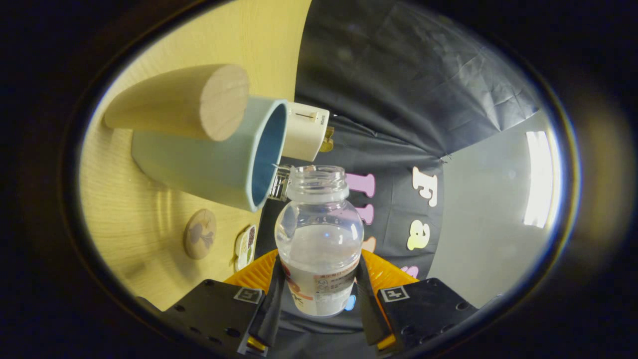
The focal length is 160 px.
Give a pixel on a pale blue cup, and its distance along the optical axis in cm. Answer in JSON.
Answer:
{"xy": [214, 159], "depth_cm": 5.3}

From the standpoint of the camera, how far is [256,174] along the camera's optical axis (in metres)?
0.113

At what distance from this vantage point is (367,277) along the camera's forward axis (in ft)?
0.291

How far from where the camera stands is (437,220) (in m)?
1.071

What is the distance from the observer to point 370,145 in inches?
43.50

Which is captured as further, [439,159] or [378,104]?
[439,159]

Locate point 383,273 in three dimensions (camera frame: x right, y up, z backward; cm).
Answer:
(4.1, -6.9, -9.2)

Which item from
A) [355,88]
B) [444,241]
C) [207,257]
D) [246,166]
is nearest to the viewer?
[246,166]

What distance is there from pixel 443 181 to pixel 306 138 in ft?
4.617

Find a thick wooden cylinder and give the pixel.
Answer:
[184, 102]

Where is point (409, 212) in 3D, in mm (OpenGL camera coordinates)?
(580, -202, -979)

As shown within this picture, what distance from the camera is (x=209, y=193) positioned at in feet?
0.209

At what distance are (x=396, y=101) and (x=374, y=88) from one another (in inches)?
7.65

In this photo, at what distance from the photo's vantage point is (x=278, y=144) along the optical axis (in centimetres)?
11.8

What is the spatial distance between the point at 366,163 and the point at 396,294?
1.020m

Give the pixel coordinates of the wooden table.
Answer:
[149,219]

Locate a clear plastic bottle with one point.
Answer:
(319, 234)

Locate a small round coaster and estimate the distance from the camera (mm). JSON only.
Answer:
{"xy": [199, 234], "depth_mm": 145}

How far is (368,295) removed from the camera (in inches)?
2.73

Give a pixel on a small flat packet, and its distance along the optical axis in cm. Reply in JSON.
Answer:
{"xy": [245, 247], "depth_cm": 33.8}

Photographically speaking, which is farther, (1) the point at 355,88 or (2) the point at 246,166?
(1) the point at 355,88

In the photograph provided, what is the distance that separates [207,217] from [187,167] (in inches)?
5.88

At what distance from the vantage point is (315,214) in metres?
0.099
